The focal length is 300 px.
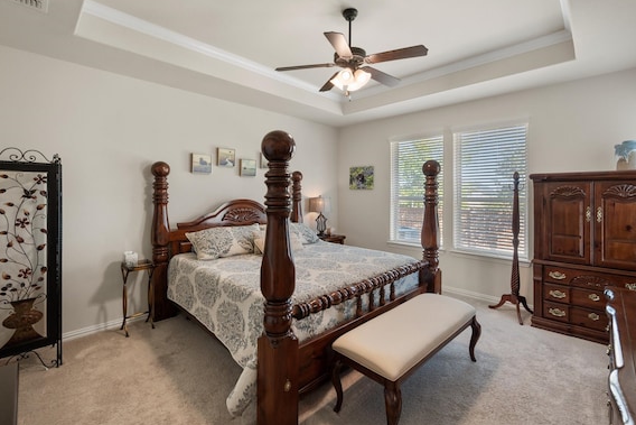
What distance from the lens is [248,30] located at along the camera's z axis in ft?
8.95

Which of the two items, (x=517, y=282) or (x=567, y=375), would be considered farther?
(x=517, y=282)

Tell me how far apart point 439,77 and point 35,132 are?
4.15m

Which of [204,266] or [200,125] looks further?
[200,125]

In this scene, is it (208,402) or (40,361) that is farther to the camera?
(40,361)

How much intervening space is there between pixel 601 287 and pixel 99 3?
4.96m

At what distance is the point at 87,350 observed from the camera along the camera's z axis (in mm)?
2683

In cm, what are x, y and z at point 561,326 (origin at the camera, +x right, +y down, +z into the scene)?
(237, 111, 305)

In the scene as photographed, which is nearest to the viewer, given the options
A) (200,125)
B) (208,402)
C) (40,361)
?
(208,402)

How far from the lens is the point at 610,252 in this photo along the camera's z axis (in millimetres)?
2812

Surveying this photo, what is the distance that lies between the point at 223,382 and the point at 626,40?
4057mm

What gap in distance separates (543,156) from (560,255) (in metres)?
1.13

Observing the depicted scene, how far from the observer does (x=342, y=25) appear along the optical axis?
2.66 m

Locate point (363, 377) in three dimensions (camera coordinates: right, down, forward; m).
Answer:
(0.33, 1.23, 2.32)

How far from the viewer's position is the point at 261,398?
1.68 m

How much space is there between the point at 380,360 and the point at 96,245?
289 cm

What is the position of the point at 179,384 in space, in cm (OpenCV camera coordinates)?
(-101, 124, 223)

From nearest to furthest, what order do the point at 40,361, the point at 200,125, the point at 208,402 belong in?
the point at 208,402 → the point at 40,361 → the point at 200,125

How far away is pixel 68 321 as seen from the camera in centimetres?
288

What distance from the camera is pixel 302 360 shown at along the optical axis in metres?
1.89

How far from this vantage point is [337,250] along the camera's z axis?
11.6ft

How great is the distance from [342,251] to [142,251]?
2.19 meters

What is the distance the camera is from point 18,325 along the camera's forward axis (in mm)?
2430
